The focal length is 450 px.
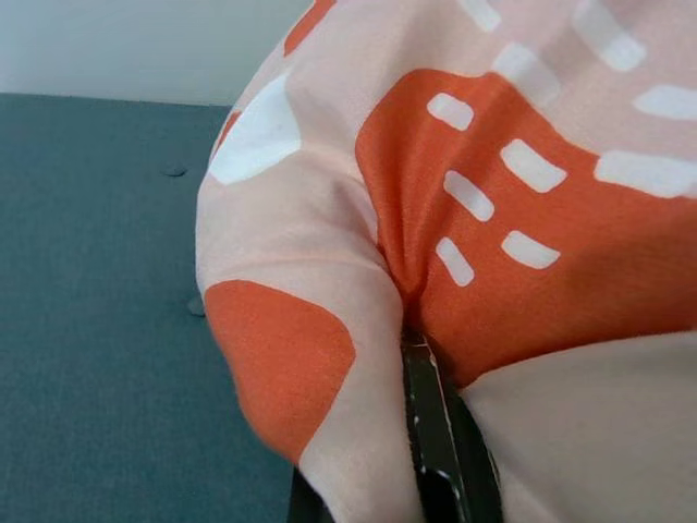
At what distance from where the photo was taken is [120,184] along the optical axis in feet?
1.41

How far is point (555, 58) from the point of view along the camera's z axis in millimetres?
77

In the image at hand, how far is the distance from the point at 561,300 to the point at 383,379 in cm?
3.2

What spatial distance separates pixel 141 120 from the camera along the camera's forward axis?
0.55m

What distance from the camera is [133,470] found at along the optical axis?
0.23 metres

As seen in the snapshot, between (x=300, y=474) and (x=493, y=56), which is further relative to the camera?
(x=493, y=56)

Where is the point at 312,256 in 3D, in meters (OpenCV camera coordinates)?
(-0.008, -0.001, 0.094)

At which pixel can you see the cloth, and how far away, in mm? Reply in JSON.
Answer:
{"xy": [457, 219], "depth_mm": 90}

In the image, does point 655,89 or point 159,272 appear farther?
point 159,272

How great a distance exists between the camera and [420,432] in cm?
6.4

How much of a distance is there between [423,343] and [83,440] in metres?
0.23

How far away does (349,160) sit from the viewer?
0.10 m

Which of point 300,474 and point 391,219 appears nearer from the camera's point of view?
point 300,474

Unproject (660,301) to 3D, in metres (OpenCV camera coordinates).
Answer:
(0.046, 0.006, 0.066)

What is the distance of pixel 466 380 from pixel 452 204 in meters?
0.04

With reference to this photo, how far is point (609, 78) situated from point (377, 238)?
53 mm

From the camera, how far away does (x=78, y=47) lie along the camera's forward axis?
51.8 centimetres

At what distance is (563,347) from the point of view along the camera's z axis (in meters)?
0.08
